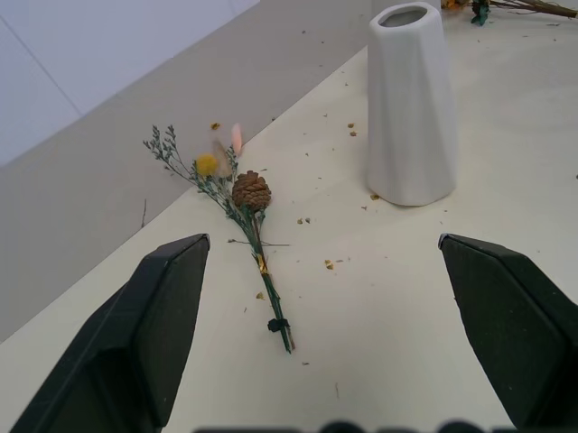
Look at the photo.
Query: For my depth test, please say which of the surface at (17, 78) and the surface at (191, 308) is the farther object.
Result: surface at (17, 78)
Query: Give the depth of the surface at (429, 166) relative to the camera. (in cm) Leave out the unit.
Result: 27.5
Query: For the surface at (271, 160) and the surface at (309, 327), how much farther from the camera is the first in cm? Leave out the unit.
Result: 13.6
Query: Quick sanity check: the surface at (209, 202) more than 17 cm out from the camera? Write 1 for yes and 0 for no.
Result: 1
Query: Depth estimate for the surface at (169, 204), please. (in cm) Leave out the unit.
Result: 38.7
